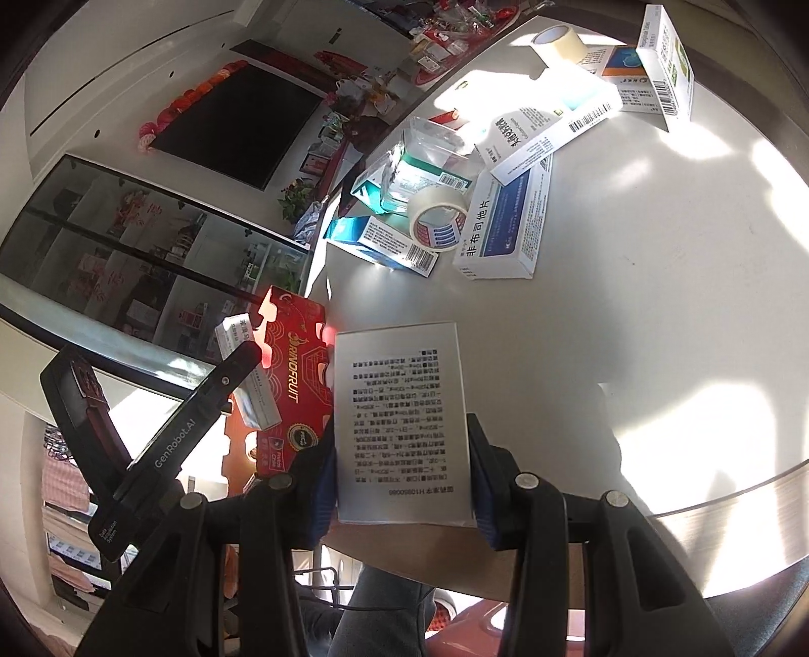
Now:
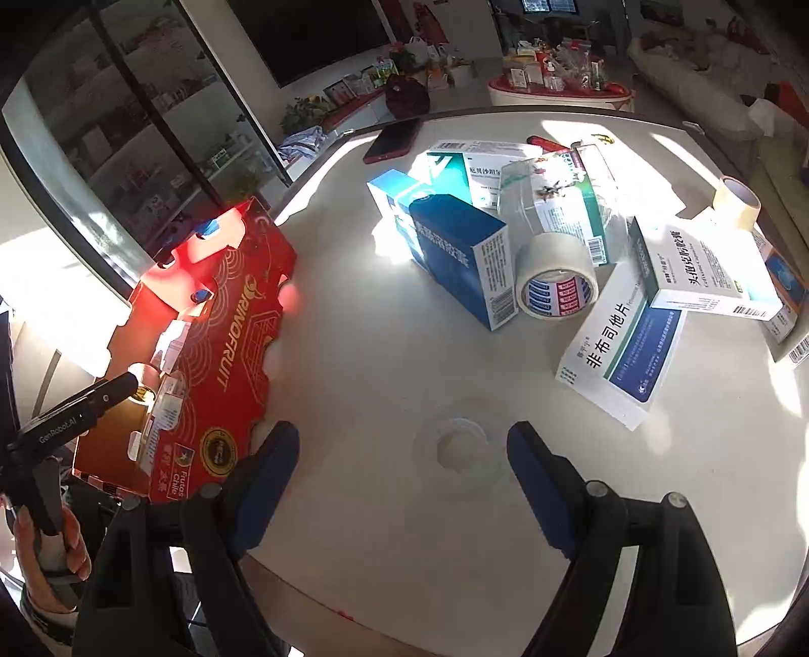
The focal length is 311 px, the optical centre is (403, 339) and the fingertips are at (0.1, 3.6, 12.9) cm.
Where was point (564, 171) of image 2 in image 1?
[397, 154]
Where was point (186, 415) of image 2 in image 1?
[273, 420]
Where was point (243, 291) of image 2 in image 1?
[290, 342]
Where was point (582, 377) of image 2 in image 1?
[474, 267]
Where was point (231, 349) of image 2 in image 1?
[294, 378]
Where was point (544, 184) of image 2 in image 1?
[391, 172]
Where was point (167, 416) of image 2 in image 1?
[259, 422]
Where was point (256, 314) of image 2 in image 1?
[305, 353]
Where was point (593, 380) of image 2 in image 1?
[479, 263]
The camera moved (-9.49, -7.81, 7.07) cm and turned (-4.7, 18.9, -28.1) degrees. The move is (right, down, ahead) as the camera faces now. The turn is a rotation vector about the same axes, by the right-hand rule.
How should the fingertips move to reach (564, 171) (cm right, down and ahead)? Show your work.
Match in image 1: (397, 154)
Lens distortion: too large to triangulate
Estimated depth ≈ 15.1 cm
Right of the camera ≈ 9.8 cm
Down from the camera ≈ -10.3 cm
Offset = (right, down, depth) - fingertips = (9.8, -10.3, 15.1) - (0.1, 3.6, 12.9) = (9.7, -13.9, 2.2) cm
Between the fingers? no
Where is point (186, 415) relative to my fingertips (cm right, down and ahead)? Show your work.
Match in image 1: (273, 420)
Lens distortion: too large to triangulate
Estimated depth ≈ 15.4 cm
Right of the camera ≈ -13.4 cm
Down from the camera ≈ 4.8 cm
Offset = (right, down, depth) - fingertips = (-13.4, 4.8, 15.4) - (0.1, 3.6, 12.9) = (-13.5, 1.2, 2.5) cm
Between the fingers? no
